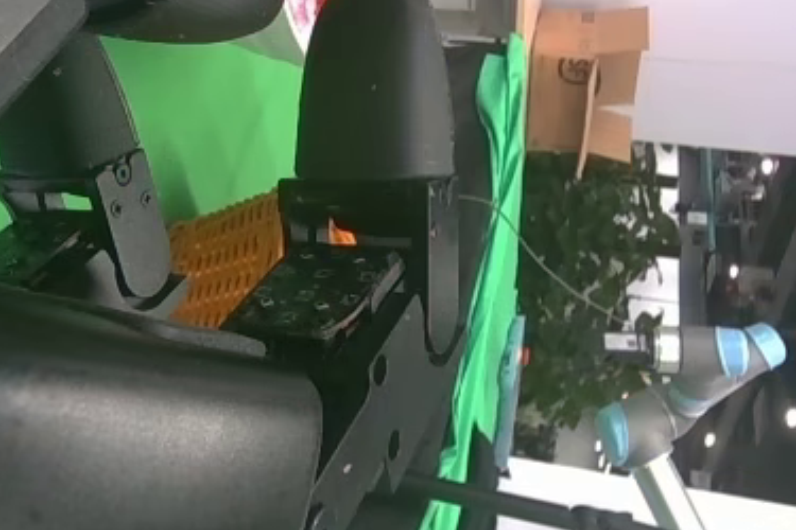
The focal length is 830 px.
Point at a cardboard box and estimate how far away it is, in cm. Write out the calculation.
Location: (584, 51)
Edges: (582, 170), (592, 12)
Size in pixels = √((592 - 582)² + (170 - 12)²) = 158 px
True size ≈ 51.9 cm
Distance from the camera = focal length × true size / size in pixels = 830 × 51.9 / 158 = 272.6 cm
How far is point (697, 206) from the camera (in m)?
5.87
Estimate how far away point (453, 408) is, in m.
1.03
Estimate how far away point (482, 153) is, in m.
1.28
